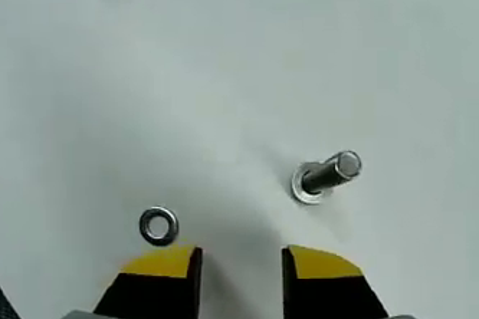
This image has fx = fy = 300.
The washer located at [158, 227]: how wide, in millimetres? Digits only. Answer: 20
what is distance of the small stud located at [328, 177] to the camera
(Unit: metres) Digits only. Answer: 0.103
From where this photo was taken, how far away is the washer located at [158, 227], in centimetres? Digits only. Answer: 13.9
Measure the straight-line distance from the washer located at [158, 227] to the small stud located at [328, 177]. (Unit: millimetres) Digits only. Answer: 85
